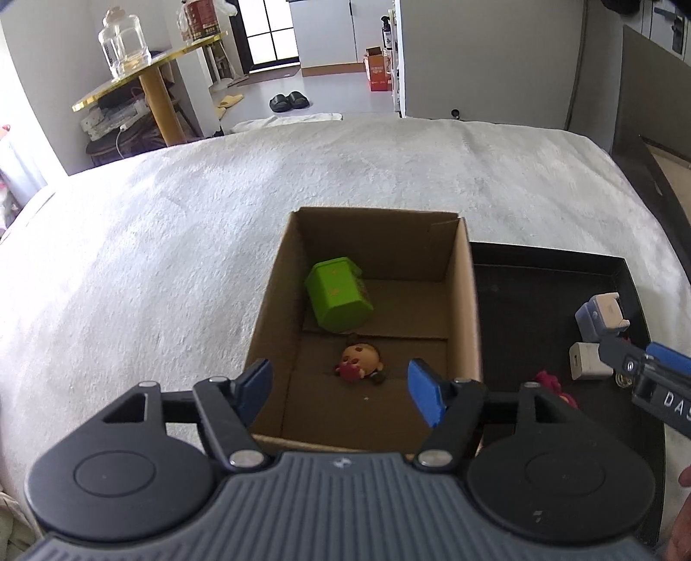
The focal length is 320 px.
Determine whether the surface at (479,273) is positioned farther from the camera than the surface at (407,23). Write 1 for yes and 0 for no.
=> 0
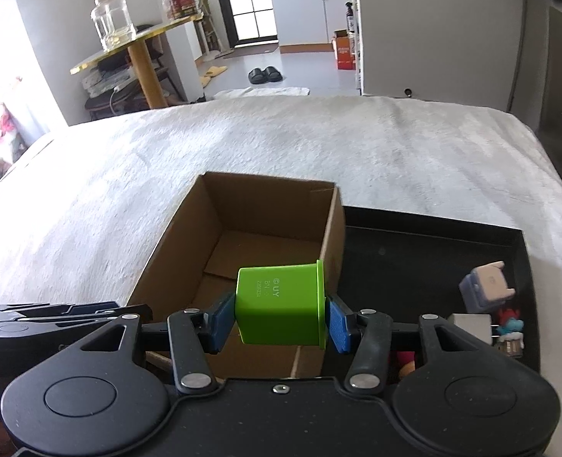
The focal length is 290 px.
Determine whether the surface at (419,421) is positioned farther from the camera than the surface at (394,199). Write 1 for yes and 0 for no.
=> 0
